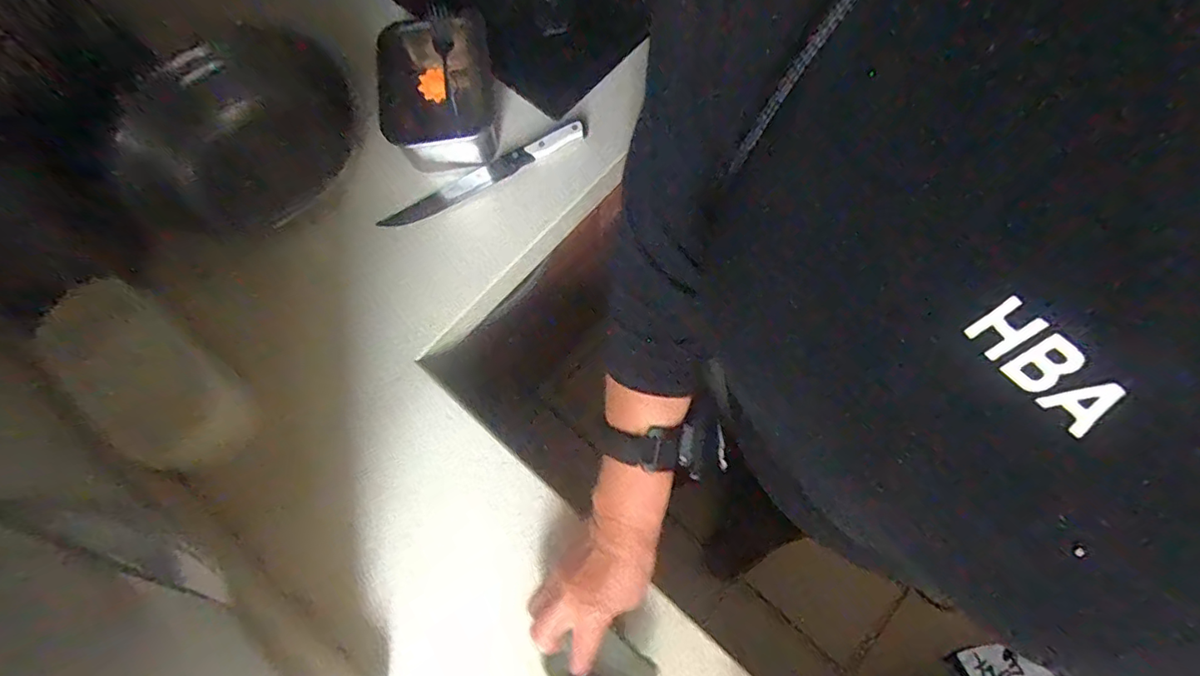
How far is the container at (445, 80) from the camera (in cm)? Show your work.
Opposite edges: (442, 11), (442, 171)
True size across the line of sight ≈ 18.1 cm
Apparent size = 171 - 11 = 160 px
Focal length ≈ 530 px
Distance from the camera = focal length * true size / apparent size = 530 * 18.1 / 160 = 60.0 cm
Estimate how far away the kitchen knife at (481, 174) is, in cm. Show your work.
Opposite edges: (384, 227), (585, 122)
True size across the line of sight ≈ 25.5 cm
Apparent size = sqrt((585 - 384)^2 + (227 - 122)^2) = 227 px
Distance from the camera = focal length * true size / apparent size = 530 * 25.5 / 227 = 59.5 cm
